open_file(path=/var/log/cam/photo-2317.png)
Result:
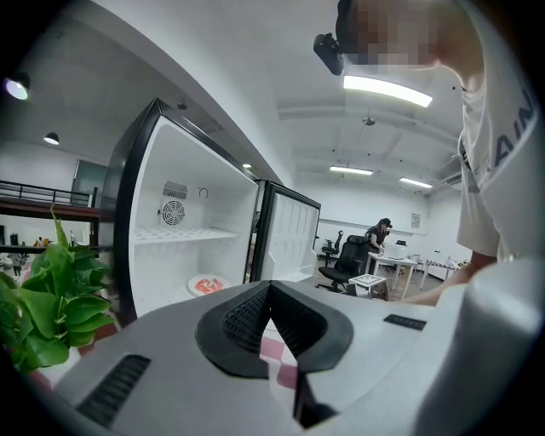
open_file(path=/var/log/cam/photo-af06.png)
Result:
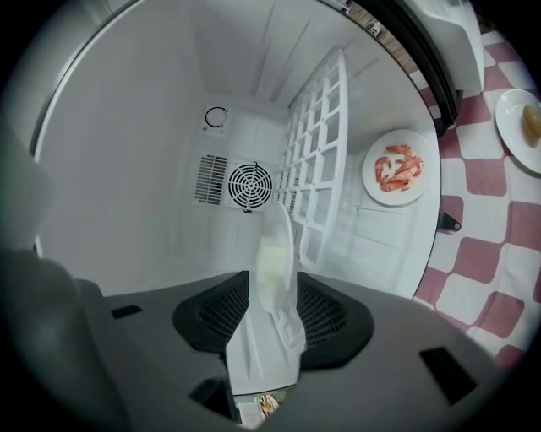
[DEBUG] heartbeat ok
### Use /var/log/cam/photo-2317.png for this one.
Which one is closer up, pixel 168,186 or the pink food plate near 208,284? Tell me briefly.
Pixel 168,186.

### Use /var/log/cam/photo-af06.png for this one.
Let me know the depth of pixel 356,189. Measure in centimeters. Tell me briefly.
Approximately 28.5 centimeters.

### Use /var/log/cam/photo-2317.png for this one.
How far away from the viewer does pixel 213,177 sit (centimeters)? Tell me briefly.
Somewhere near 38.8 centimeters.

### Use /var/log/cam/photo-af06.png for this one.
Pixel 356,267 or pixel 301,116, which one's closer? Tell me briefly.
Closer: pixel 301,116

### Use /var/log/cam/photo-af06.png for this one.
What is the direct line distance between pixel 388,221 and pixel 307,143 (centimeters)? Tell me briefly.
Close to 22.2 centimeters.

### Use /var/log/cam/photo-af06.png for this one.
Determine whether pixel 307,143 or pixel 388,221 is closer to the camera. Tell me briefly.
Pixel 307,143, I think.

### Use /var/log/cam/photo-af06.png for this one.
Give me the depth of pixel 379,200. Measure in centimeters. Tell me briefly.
Looks like 21.3 centimeters.

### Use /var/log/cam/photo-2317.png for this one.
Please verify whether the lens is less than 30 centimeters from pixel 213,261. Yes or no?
no

